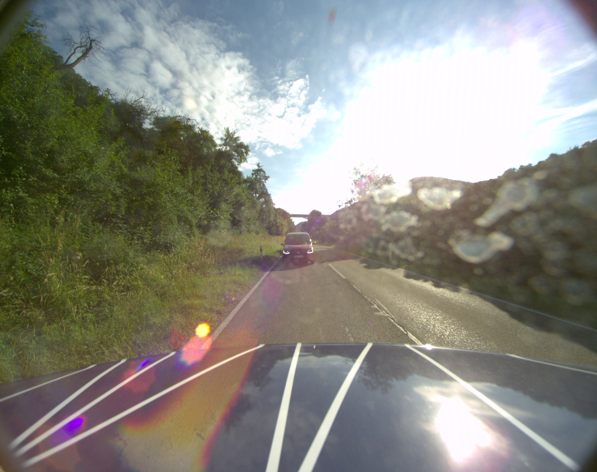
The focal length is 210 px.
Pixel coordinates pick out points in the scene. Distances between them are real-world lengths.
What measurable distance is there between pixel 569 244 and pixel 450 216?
234 inches

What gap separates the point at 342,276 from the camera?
8.33 m

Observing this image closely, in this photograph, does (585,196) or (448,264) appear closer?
(585,196)

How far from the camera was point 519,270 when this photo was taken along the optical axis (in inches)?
305

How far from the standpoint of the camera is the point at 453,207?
11.0 metres

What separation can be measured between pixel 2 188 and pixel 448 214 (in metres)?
17.3

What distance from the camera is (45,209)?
16.4ft

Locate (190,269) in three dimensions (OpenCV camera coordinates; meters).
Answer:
(-3.78, 1.06, 7.25)

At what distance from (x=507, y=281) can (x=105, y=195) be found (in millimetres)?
14759

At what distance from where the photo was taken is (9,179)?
516cm

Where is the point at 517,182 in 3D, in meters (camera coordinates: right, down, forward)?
(7.87, -2.01, 7.57)

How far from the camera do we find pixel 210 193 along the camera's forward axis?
14.7 meters

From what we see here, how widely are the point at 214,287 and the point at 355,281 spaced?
4.65 meters

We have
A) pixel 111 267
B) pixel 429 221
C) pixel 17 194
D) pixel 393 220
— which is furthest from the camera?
pixel 393 220

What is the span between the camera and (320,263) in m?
12.5

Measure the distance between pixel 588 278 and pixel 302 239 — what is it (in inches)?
451

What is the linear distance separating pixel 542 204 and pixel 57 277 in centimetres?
1256

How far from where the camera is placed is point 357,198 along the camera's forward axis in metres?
29.7

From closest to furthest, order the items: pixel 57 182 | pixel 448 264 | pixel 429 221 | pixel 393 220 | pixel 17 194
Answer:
pixel 17 194
pixel 57 182
pixel 448 264
pixel 429 221
pixel 393 220

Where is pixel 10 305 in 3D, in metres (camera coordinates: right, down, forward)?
(-3.83, 0.89, 2.77)

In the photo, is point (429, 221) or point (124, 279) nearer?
point (124, 279)

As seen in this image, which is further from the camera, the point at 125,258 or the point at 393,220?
the point at 393,220

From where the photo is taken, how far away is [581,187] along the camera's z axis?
18.9ft
